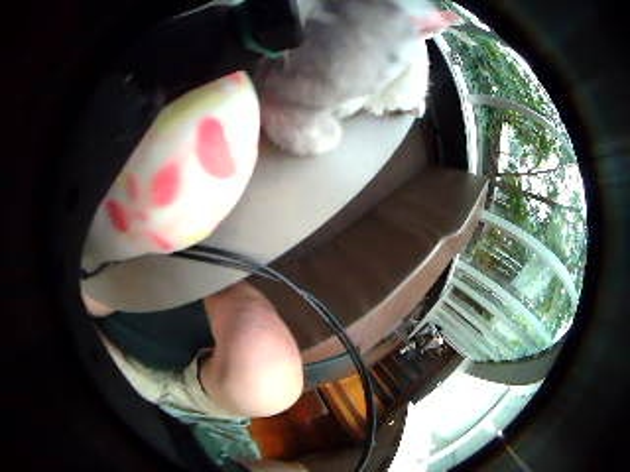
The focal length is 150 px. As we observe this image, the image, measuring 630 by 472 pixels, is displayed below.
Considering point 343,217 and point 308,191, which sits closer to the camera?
point 308,191

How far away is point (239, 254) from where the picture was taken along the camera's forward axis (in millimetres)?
128

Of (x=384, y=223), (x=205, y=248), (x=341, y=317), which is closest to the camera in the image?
(x=205, y=248)

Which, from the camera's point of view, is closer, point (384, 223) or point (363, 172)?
point (363, 172)

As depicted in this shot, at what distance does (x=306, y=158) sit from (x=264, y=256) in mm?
100

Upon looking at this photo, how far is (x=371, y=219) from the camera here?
0.744 m

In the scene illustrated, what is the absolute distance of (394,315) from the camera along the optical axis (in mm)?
558

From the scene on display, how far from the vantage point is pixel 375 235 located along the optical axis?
0.659 metres

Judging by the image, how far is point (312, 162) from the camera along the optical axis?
12.5 cm

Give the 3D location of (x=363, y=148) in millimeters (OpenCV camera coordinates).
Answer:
(45, -81, 138)

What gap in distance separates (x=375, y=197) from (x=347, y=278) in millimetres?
456

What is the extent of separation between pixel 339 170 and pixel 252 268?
127mm

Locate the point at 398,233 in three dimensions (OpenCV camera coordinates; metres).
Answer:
(0.346, 0.025, 0.604)

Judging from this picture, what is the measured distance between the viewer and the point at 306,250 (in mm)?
717

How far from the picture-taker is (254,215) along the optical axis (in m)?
0.121

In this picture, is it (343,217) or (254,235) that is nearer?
(254,235)

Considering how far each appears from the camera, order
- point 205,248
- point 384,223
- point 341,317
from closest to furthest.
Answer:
point 205,248 → point 341,317 → point 384,223

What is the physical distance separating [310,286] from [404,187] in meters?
0.763

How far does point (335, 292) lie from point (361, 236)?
0.940 ft

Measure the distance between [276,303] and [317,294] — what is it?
0.188 meters

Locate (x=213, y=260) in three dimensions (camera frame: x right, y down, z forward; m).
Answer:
(-0.097, 0.030, 0.115)

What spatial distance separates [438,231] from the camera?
1.671 ft

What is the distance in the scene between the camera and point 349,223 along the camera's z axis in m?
0.758
